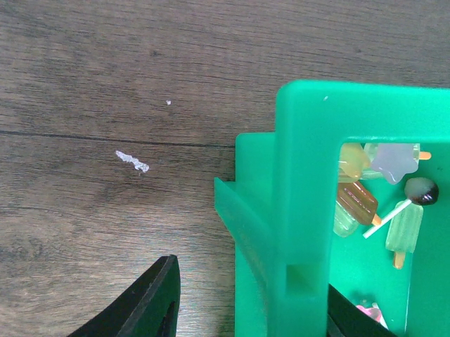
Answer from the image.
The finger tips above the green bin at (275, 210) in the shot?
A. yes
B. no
B. no
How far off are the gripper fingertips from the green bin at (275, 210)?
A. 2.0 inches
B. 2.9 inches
A. 2.0 inches
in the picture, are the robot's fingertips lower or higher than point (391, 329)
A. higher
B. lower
A. higher
